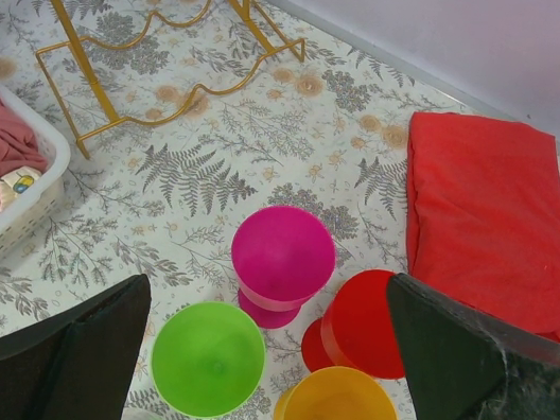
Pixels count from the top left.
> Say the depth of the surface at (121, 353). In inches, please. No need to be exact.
about 5 inches
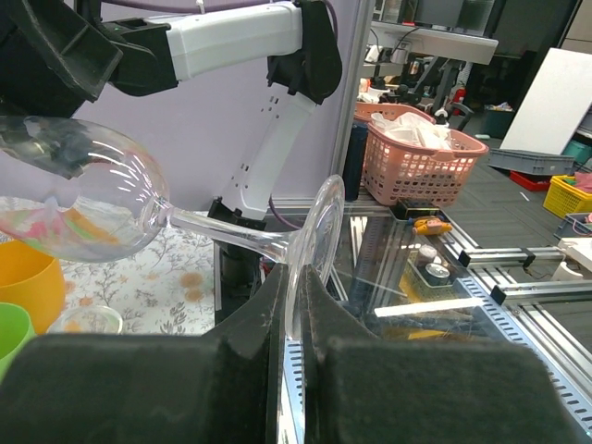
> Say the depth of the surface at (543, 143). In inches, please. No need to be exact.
about 150 inches
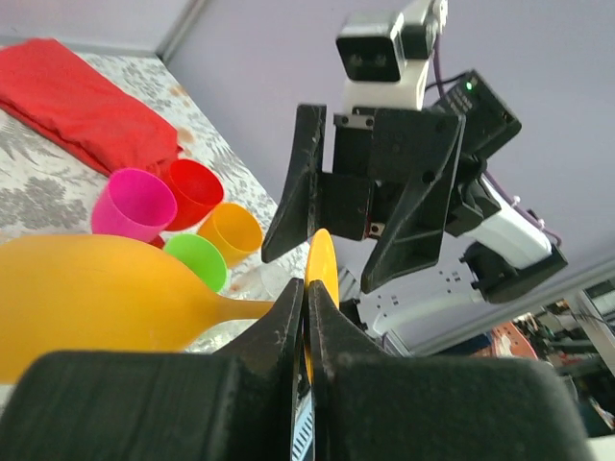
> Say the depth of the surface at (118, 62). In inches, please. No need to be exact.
about 32 inches
